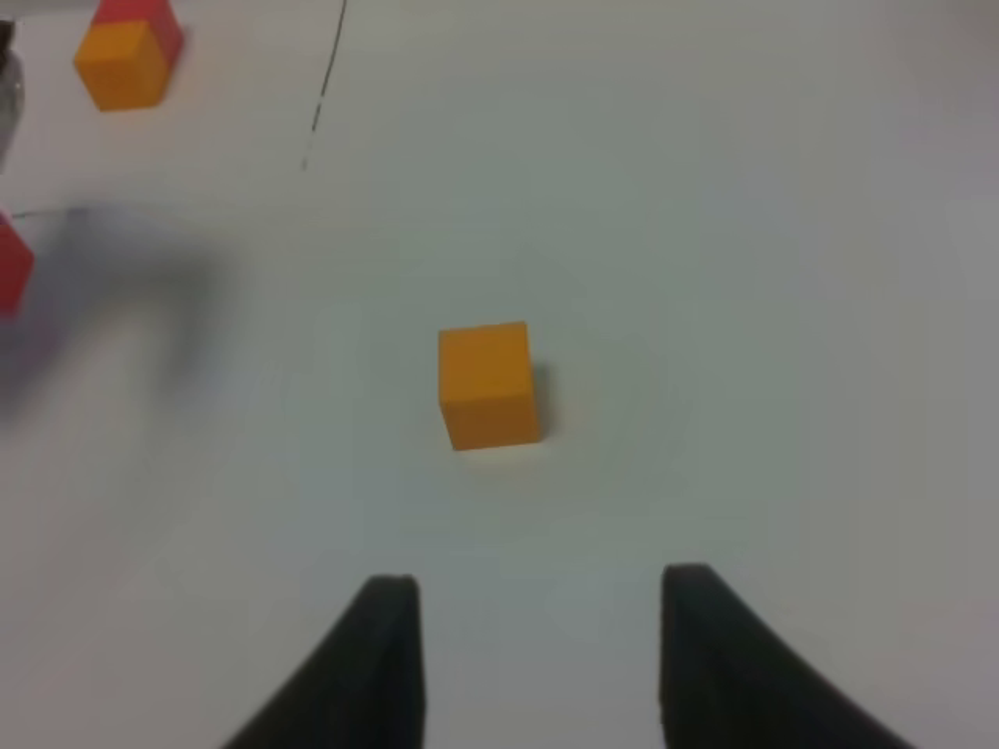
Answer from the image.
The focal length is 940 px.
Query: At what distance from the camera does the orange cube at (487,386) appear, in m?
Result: It's roughly 0.390 m from the lens.
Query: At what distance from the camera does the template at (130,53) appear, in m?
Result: It's roughly 0.589 m from the lens.
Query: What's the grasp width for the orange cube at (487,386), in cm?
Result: About 4.0 cm, judging by the image.
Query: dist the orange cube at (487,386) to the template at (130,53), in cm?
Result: It's about 36.3 cm.
